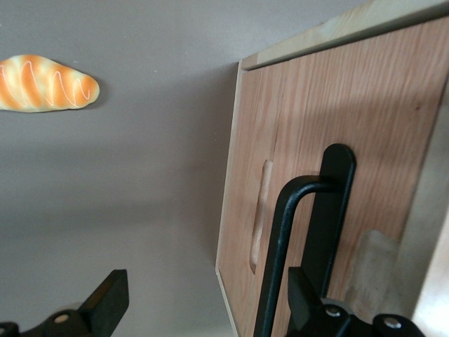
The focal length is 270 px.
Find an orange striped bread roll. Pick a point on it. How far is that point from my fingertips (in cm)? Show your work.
Where the fingertips would meet: pixel (206, 259), depth ≈ 16.3 cm
Orange striped bread roll: pixel (45, 84), depth ≈ 30.8 cm
Ahead = object depth − fingertip depth = 30.8 − 16.3 = 14.5 cm
Right of the fingertips ≈ -19.3 cm
Down from the fingertips ≈ -15.3 cm
Straight-line distance = √(ahead² + right² + down²) = √(14.5² + (-19.3)² + (-15.3)²) = 28.6 cm
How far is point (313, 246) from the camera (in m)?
0.177
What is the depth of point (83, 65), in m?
0.341
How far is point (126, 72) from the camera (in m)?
0.354
